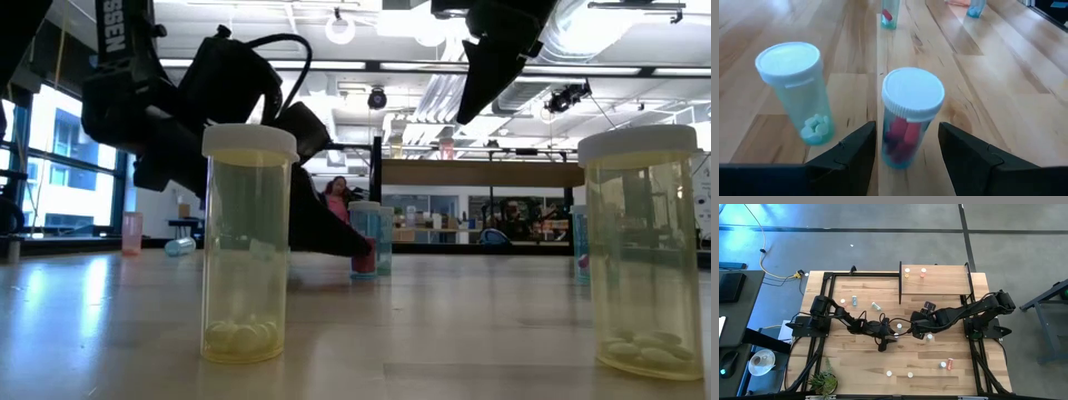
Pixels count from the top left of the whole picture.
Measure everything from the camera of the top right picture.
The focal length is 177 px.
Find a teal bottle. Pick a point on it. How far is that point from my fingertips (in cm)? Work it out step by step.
Where the fingertips would meet: pixel (911, 130), depth ≈ 11.0 cm
Teal bottle: pixel (796, 90), depth ≈ 7.7 cm
Ahead = object depth - fingertip depth = 7.7 - 11.0 = -3.3 cm
Right of the fingertips ≈ -5.3 cm
Down from the fingertips ≈ -2.3 cm
Straight-line distance = √(ahead² + right² + down²) = √((-3.3)² + (-5.3)² + (-2.3)²) = 6.7 cm
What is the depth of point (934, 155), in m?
0.121
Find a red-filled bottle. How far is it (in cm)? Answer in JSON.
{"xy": [910, 116], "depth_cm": 6.9}
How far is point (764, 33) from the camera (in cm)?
20.1
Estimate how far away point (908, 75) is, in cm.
7.7
